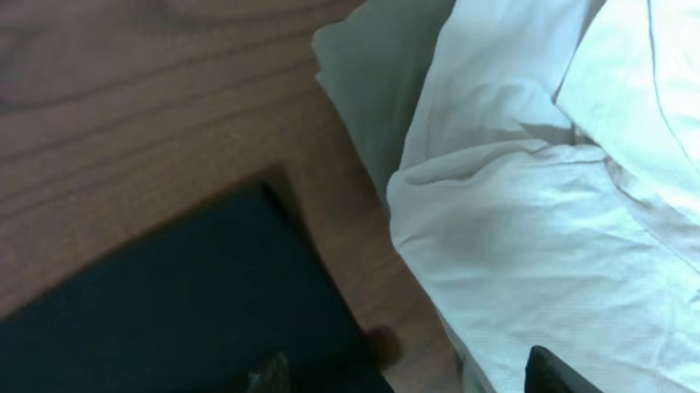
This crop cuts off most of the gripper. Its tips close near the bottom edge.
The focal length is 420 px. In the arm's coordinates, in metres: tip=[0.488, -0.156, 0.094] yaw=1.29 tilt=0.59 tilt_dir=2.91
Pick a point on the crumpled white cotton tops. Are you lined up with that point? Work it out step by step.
Crumpled white cotton tops: pixel (614, 231)
Going straight down, the gripper lands at: (413, 338)
Error right in the picture ≈ 0.079 m
Error up in the picture ≈ 0.045 m
Picture right, in the arm's axes = (cos(yaw), sin(yaw)) = (cos(1.29), sin(1.29)) = (0.277, 0.961)
Picture up, in the arm's axes = (-sin(yaw), cos(yaw)) = (-0.961, 0.277)
Move = error right × picture right + error up × picture up = 0.079 × (0.277, 0.961) + 0.045 × (-0.961, 0.277) = (-0.021, 0.088) m
Target = tip + move = (0.488, -0.156) + (-0.021, 0.088) = (0.467, -0.068) m
Distance to move = √((-0.021)² + 0.088²) = 0.090 m
Lined up (within 0.02 m)? 0.090 ≥ 0.02, so no
